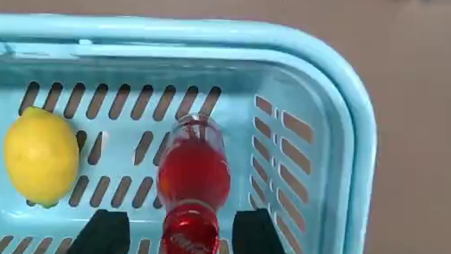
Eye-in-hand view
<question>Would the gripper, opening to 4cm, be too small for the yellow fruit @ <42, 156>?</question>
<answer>Yes</answer>
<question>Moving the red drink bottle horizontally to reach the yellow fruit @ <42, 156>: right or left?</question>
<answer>Left</answer>
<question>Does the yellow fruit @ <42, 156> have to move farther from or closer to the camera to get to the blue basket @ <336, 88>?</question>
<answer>Closer</answer>
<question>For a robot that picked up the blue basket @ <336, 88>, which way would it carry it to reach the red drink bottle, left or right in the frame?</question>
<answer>Left</answer>
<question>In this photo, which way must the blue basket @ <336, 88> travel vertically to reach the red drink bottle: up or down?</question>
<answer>Down</answer>
